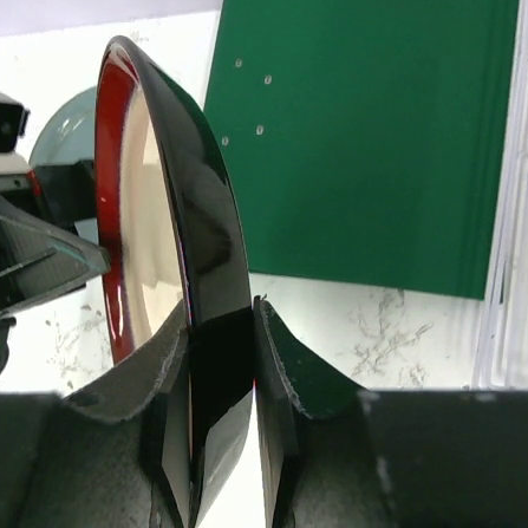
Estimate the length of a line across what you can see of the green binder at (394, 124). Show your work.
Real size ~ 27.5 cm
Edge pixels: (205, 104), (503, 136)
Size in pixels = sqrt((503 - 205)**2 + (136 - 104)**2) = 300 px
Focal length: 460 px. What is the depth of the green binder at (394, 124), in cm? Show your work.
Distance from the camera = focal length * real size / size in pixels = 460 * 27.5 / 300 = 42.2 cm
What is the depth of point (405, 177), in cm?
41.2
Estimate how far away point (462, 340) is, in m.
0.390
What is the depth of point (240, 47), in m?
0.460
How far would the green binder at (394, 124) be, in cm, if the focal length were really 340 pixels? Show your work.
Distance from the camera = focal length * real size / size in pixels = 340 * 27.5 / 300 = 31.2 cm
